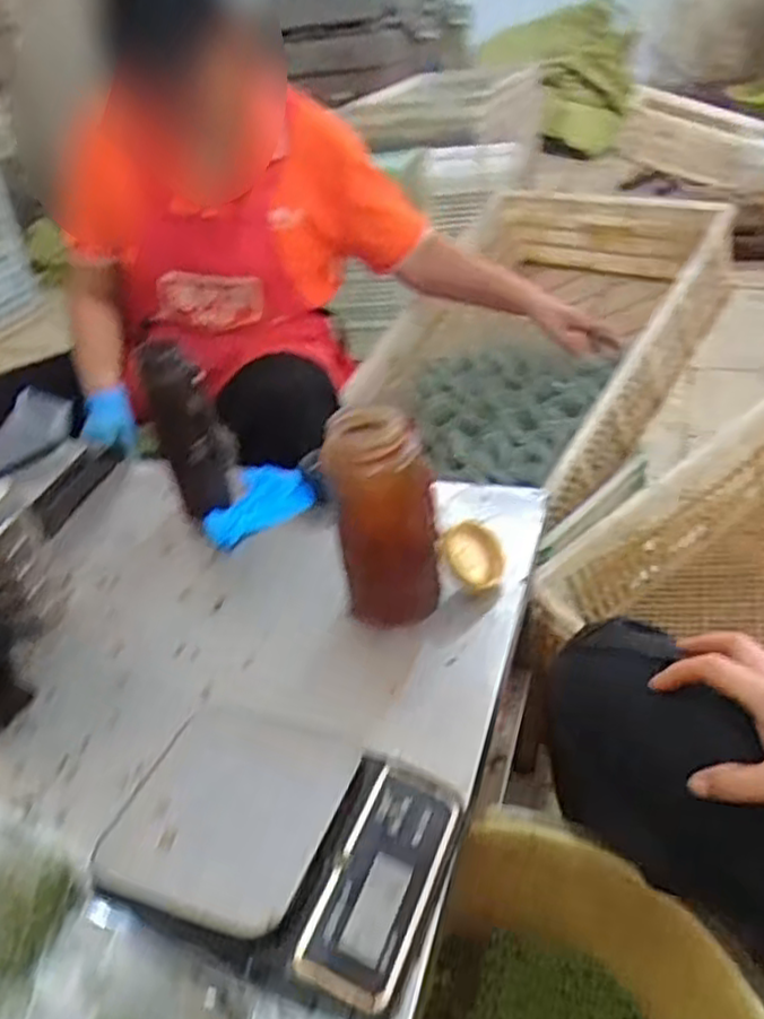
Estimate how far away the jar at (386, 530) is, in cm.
68.3
